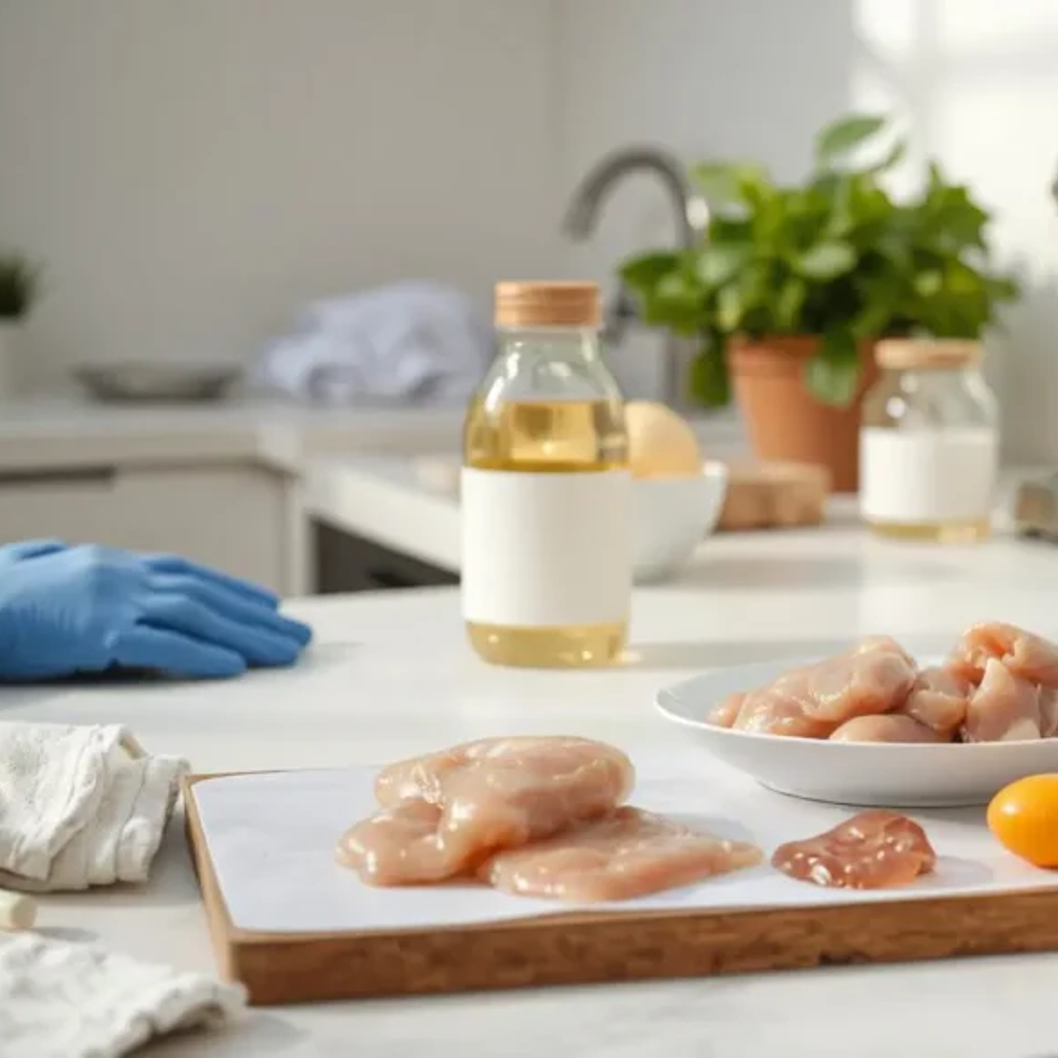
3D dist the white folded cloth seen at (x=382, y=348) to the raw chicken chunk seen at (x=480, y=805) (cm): 230
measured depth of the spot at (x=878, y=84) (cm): 309
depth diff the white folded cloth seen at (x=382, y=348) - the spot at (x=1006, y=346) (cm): 61
